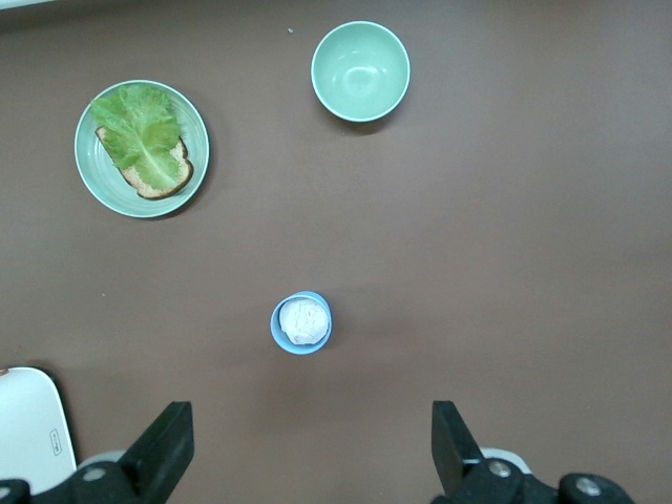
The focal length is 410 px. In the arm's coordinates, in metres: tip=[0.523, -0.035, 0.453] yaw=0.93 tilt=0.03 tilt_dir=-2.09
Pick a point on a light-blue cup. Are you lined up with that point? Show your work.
Light-blue cup: at (301, 322)
Going straight down, the gripper lands at: (341, 269)
Gap right in the picture ≈ -0.053 m
Gap up in the picture ≈ -0.062 m
Picture right, in the arm's axes = (cos(yaw), sin(yaw)) = (cos(0.93), sin(0.93)) = (0.598, 0.802)
Picture up, in the arm's axes = (-sin(yaw), cos(yaw)) = (-0.802, 0.598)
Move = gap right · picture right + gap up · picture up = -0.053 · (0.598, 0.802) + (-0.062) · (-0.802, 0.598) = (0.018, -0.080) m
New position = tip + move = (0.523, -0.035) + (0.018, -0.080) = (0.541, -0.115) m
Length of the move = √(0.018² + (-0.080)²) = 0.082 m
Lined up (within 0.02 m)? 0.082 ≥ 0.02, so no
